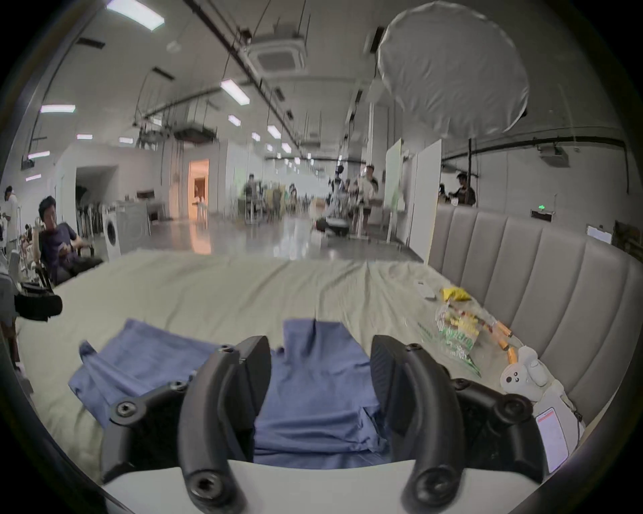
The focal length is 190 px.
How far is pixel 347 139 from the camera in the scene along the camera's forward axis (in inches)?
260.46

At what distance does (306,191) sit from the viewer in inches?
283.83

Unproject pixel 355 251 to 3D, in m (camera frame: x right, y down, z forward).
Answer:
(0.537, -0.087, 3.041)

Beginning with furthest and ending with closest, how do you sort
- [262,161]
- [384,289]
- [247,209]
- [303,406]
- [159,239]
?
[262,161]
[247,209]
[159,239]
[384,289]
[303,406]

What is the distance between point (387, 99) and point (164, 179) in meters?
8.498

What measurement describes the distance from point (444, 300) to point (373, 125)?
6259mm

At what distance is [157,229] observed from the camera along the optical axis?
4348 millimetres

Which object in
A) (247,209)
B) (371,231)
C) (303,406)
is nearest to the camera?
(303,406)

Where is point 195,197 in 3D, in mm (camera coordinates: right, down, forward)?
(-5033, -2380, 6231)

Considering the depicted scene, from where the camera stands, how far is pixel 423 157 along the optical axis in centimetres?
256.7

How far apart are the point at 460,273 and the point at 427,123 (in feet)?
2.909

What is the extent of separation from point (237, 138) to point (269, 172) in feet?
6.667

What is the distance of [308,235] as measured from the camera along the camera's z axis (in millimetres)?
4132

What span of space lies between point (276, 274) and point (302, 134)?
25.980ft

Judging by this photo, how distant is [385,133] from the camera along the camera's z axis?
501.5 centimetres

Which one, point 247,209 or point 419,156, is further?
point 247,209

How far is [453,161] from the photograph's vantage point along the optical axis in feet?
23.414

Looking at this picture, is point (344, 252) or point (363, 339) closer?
point (363, 339)

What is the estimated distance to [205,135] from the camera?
5156 mm

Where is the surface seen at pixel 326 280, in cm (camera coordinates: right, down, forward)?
(1.6, 9.1, 74.3)

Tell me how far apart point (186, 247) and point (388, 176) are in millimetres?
4515

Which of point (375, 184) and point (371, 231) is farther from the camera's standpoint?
point (371, 231)

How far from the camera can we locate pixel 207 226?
482.2 centimetres
